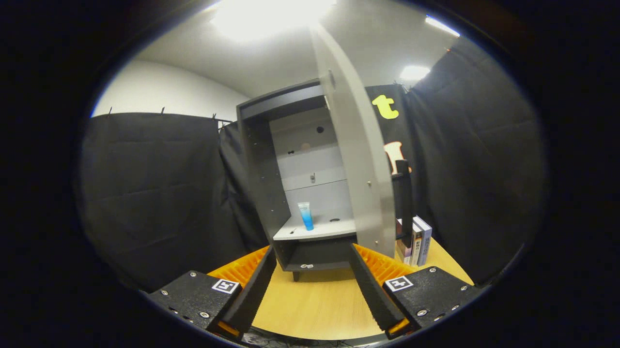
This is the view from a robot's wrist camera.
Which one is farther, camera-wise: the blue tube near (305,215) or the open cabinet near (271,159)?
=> the open cabinet
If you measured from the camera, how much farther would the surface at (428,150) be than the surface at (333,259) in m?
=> 0.218 metres
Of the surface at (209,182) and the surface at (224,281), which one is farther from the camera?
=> the surface at (209,182)
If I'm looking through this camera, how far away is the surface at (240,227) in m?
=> 1.151 metres
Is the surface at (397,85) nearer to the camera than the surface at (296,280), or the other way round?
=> the surface at (296,280)
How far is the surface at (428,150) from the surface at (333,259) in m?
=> 0.940 metres
